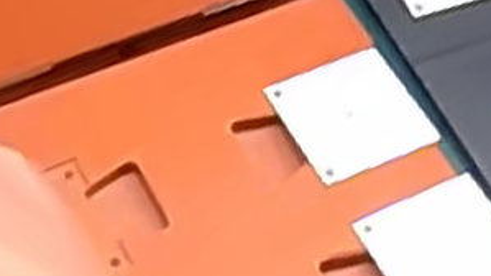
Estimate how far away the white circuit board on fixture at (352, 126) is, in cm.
42.9
